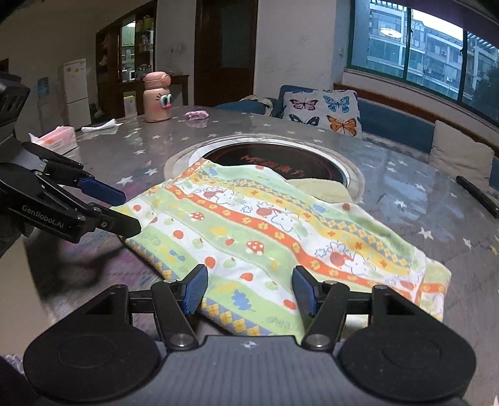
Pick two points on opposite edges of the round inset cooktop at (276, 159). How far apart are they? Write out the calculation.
True span ≈ 23.5 cm
Edges: (212, 149), (343, 170)
Span in pixels = √((343 − 212)² + (170 − 149)²) = 133 px
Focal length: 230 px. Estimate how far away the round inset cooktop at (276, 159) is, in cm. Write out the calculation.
Depth = focal length × true span / span in pixels = 230 × 23.5 / 133 = 40.6 cm
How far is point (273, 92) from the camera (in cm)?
202.7
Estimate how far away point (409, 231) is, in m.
0.230
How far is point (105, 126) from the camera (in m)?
0.561
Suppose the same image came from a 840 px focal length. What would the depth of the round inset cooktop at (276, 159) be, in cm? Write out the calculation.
Depth = focal length × true span / span in pixels = 840 × 23.5 / 133 = 148.4 cm
